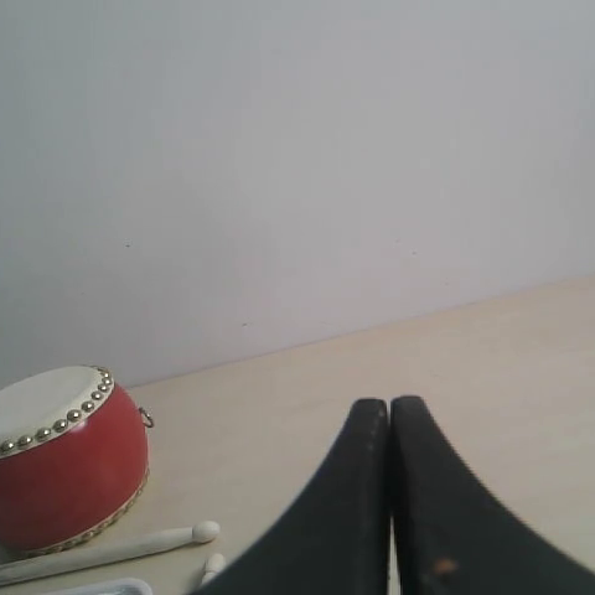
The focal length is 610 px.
Lining the jaws up with the drum requires a translation of 9in left and 9in down.
